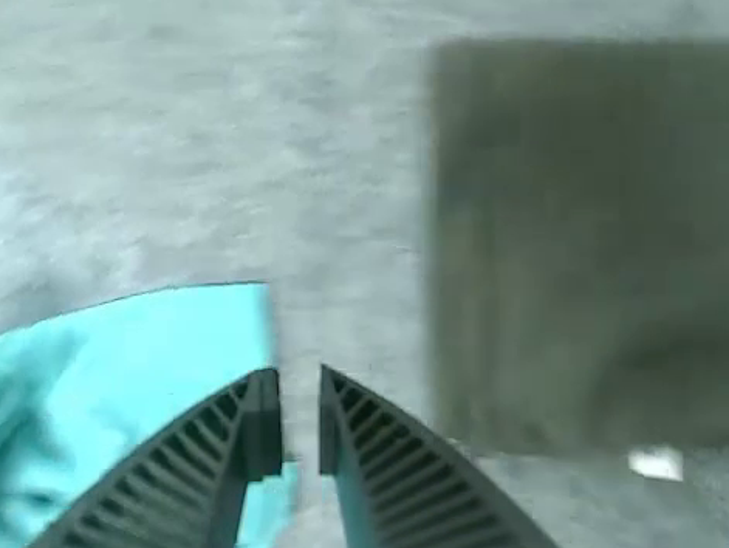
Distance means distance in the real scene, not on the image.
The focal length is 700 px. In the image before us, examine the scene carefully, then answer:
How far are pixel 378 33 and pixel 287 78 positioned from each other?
1.70 inches

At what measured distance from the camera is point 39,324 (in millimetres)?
293

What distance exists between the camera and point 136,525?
9.0 cm

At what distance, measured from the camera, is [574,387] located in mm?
287

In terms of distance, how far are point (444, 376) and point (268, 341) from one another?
0.244ft

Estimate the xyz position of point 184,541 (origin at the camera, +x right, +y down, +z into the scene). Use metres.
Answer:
(-0.023, 0.034, 0.088)

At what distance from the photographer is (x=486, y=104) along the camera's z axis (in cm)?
29.5

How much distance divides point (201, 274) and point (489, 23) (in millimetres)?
161

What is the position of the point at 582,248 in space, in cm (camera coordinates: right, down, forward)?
(8.8, -1.0, 29.0)

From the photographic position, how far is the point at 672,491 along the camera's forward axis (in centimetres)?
28.4

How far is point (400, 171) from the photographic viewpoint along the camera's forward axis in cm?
29.5

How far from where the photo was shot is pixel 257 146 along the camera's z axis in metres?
0.298

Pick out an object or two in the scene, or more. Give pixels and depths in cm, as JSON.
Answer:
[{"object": "teal shirt", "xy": [58, 397], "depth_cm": 27.8}]

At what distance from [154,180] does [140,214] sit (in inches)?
0.63

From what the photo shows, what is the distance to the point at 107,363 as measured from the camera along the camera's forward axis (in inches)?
11.31
